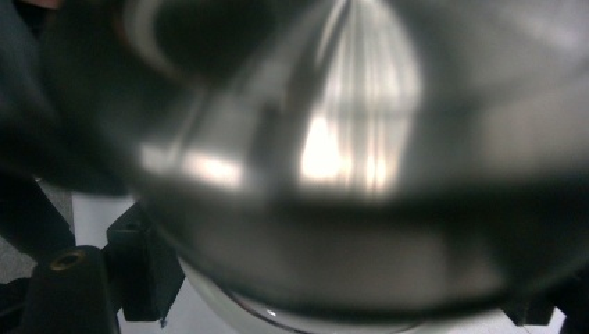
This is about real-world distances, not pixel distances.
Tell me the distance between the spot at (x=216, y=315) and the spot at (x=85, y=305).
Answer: Estimated: 13.0 cm.
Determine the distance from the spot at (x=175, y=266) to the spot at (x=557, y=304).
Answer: About 8.6 cm, straight-line.
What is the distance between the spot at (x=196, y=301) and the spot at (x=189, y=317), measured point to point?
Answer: The distance is about 0.9 cm.
